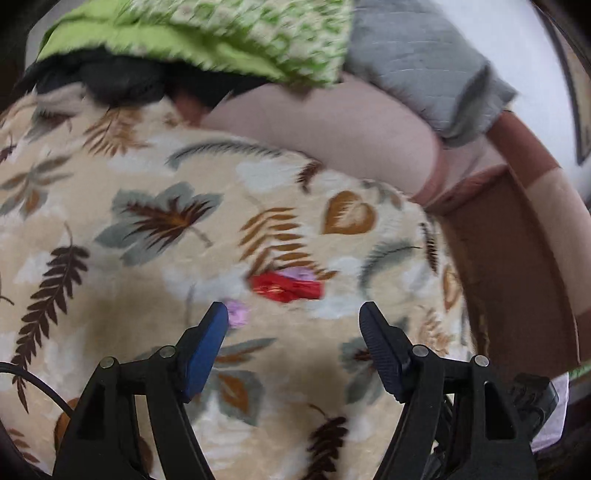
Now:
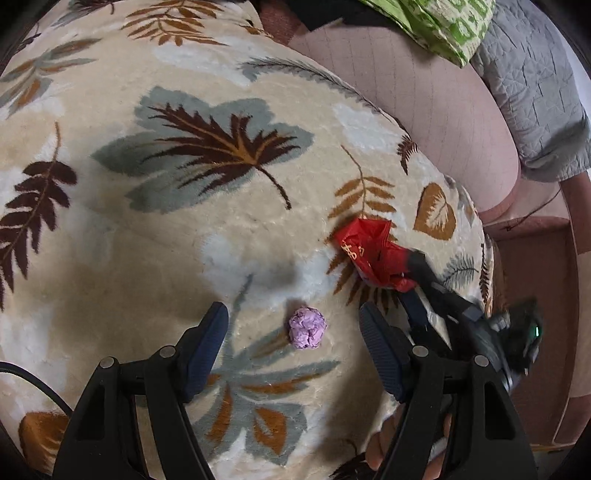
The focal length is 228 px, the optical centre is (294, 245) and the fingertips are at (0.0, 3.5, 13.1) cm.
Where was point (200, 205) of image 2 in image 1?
[159, 256]
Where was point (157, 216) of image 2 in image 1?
[139, 266]
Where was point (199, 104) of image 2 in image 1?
[147, 196]
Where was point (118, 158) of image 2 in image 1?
[110, 239]
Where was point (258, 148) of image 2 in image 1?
[186, 216]
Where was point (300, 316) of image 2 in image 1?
[231, 307]
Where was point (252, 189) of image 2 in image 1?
[186, 240]
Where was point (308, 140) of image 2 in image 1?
[219, 199]
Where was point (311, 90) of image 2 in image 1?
[219, 160]
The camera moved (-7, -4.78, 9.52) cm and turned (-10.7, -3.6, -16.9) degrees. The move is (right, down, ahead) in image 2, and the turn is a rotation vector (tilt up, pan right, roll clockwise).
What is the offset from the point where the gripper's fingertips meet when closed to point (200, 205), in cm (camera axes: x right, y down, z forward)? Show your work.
In image 1: (159, 256)
Lens distortion: too large to triangulate
Depth by eye ≈ 13.6 cm
Right of the camera ≈ -6.0 cm
Down from the camera ≈ -2.6 cm
Offset = (right, down, depth) - fingertips = (-6.0, -2.6, 13.6) - (0.0, 3.5, 13.1) = (-6.0, -6.1, 0.5) cm
Between the fingers? no
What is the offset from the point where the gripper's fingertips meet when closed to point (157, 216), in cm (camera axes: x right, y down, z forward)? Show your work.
In image 1: (139, 266)
Lens distortion: too large to triangulate
Depth by eye ≈ 12.2 cm
Right of the camera ≈ -8.5 cm
Down from the camera ≈ -1.8 cm
Offset = (right, down, depth) - fingertips = (-8.5, -1.8, 12.2) - (0.0, 3.5, 13.1) = (-8.5, -5.3, -0.9) cm
Between the fingers? no
